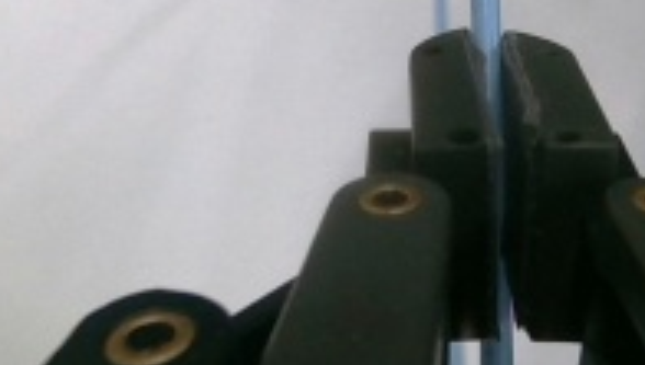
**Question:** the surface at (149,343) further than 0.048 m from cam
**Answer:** Yes

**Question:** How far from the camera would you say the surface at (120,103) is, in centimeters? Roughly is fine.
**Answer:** About 36 cm.

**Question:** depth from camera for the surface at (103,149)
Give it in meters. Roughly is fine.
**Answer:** Roughly 0.34 m.

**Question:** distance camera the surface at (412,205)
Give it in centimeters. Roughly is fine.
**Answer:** About 8 cm from the camera.

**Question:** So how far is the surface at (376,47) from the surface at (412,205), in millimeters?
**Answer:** That's roughly 320 mm.

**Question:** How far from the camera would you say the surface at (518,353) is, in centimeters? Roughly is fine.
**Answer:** About 31 cm.

